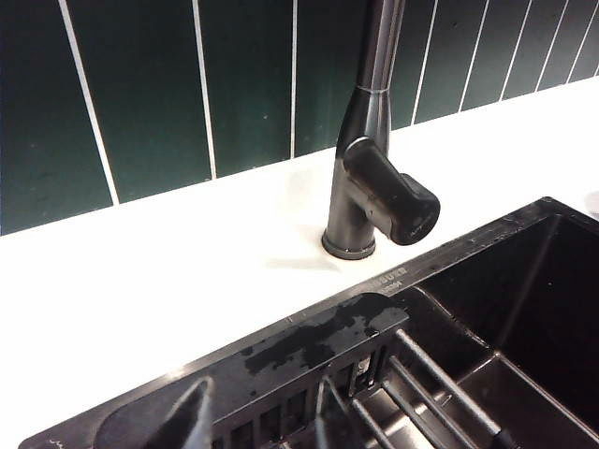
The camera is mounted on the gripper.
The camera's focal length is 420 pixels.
<question>gap between jaw tips and the faucet in cm?</question>
<answer>18.0</answer>
